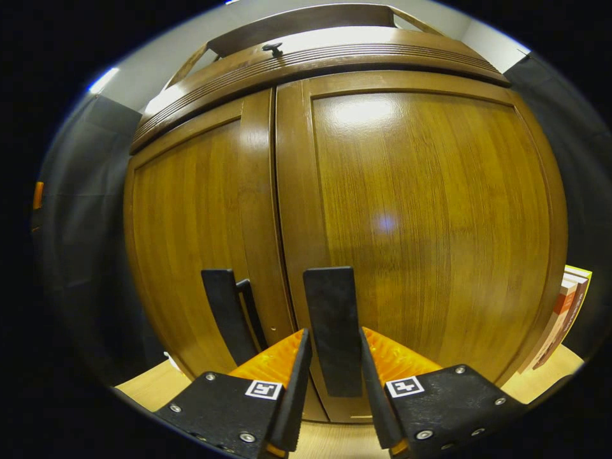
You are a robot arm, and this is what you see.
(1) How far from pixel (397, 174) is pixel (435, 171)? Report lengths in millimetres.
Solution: Just about 36 mm.
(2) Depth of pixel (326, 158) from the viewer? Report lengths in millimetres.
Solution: 161 mm, roughly.
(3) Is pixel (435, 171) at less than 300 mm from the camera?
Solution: yes
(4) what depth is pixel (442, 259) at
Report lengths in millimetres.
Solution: Close to 142 mm.
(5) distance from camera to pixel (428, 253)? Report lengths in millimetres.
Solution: It's 145 mm away.
